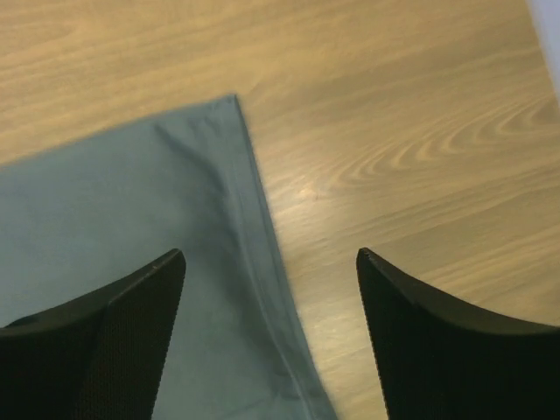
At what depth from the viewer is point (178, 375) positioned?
24.3cm

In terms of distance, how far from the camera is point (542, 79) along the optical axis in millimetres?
290

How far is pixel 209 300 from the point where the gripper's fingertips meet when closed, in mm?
119

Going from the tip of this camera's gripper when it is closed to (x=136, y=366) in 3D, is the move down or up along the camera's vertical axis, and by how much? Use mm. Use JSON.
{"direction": "down", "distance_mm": 27}

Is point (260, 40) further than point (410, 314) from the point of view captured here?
Yes

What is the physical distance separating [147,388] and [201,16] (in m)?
0.26

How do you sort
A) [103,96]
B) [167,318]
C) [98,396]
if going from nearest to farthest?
[98,396] < [167,318] < [103,96]

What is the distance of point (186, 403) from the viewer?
0.796ft

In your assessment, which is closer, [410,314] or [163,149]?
[410,314]

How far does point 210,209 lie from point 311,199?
2.97 inches

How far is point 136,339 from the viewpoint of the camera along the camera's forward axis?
0.10 metres

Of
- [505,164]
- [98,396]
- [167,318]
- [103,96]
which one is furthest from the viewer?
[505,164]

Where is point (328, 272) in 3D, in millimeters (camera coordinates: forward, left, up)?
(259, -35, -46)

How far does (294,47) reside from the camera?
268 mm

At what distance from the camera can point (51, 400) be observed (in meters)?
0.07

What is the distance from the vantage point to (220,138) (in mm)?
256

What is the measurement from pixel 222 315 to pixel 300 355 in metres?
0.07

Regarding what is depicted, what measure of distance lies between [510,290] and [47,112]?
0.38m

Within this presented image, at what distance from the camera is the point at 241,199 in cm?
25.6

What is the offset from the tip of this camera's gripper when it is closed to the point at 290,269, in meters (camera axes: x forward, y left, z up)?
(0.107, -0.012, -0.024)

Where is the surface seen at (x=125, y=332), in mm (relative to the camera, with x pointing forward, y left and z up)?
(96, 44, -34)

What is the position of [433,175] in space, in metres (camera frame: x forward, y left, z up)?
(0.273, -0.121, 0.029)

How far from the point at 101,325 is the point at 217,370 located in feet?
0.60

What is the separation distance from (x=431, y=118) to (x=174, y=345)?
0.26m

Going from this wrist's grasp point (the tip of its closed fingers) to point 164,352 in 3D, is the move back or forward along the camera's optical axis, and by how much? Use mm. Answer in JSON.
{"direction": "back", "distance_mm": 23}

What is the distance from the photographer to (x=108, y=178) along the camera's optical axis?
24.7 centimetres

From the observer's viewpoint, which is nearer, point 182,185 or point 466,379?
point 466,379
